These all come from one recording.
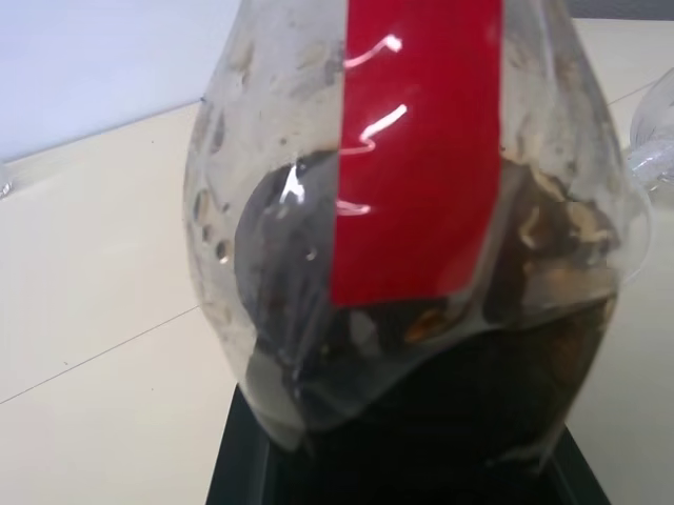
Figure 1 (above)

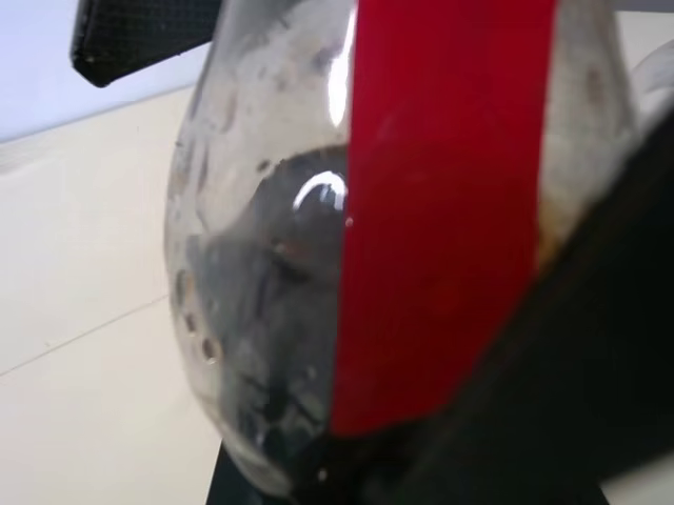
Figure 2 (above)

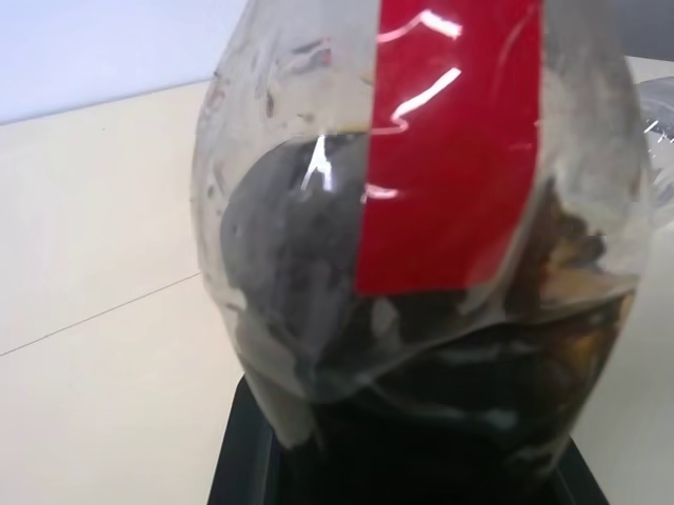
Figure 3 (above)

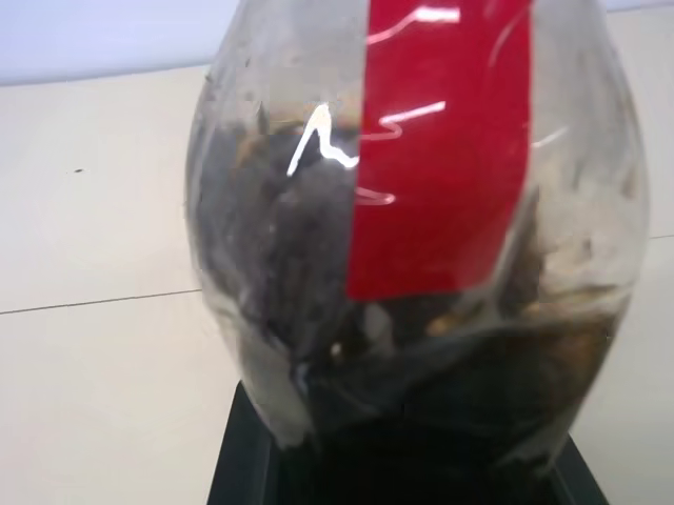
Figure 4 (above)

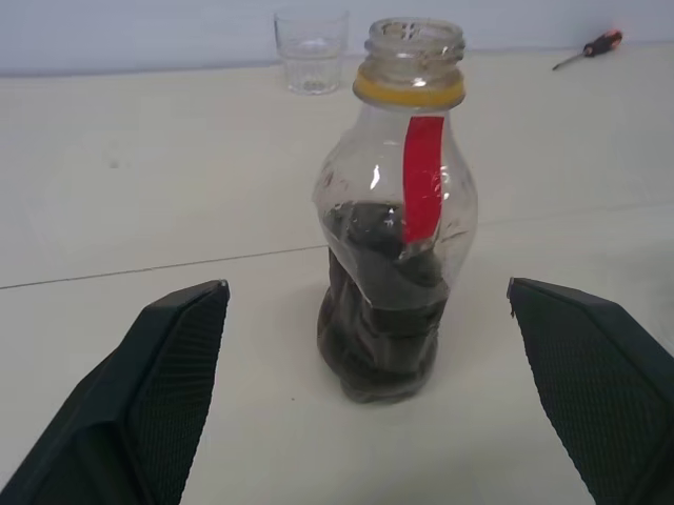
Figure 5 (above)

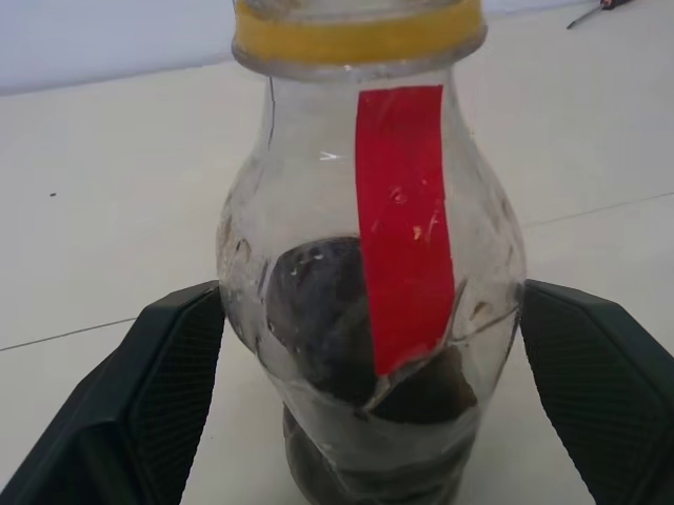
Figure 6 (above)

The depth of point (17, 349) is 19.2 cm.
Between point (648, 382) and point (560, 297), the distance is 2.4 cm.
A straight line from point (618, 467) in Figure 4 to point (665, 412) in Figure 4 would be 2.7 cm long.
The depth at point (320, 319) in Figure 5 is 17.8 cm.
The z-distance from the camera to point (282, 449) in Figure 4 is 6.5 cm.
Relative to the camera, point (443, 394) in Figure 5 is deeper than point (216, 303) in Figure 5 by 10.0 cm.
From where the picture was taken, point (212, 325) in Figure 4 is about 17.6 cm away.
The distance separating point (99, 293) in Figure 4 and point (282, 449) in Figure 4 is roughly 17.2 cm.
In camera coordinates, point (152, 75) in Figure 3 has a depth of 50.6 cm.
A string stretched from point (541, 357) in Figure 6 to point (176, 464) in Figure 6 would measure 7.3 cm.
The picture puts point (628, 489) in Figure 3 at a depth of 12.6 cm.
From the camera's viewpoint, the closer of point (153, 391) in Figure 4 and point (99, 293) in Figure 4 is point (153, 391) in Figure 4.
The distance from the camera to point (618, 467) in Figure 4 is 11.8 cm.
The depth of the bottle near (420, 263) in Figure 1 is 10.5 cm.
